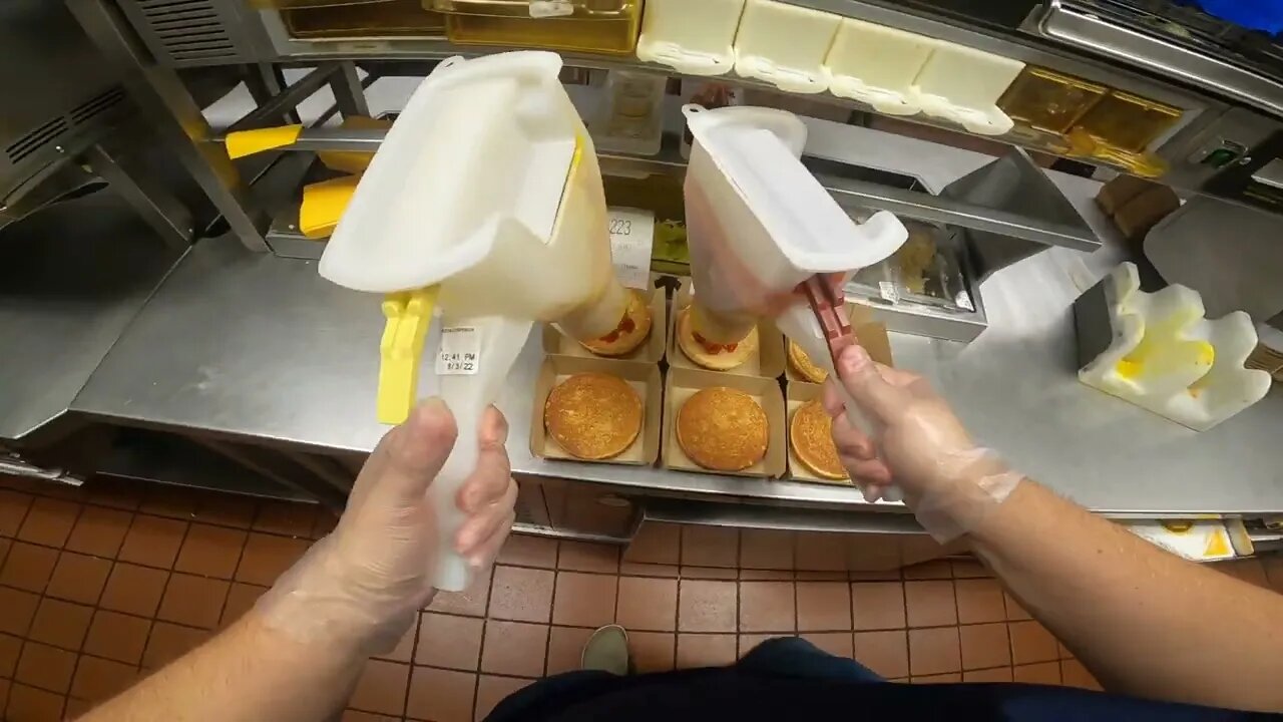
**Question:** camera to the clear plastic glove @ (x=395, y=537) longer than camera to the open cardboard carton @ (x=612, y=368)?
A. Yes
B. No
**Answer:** B

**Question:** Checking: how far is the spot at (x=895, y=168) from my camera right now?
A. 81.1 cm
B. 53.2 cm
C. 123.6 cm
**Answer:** A

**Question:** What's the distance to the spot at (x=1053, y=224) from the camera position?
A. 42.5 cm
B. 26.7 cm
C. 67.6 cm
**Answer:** C

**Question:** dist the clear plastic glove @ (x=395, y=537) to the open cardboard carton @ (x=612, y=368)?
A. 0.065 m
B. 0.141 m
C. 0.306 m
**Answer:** C

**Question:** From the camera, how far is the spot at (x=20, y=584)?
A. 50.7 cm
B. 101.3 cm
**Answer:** B

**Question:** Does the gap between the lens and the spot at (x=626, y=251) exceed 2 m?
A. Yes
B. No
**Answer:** B

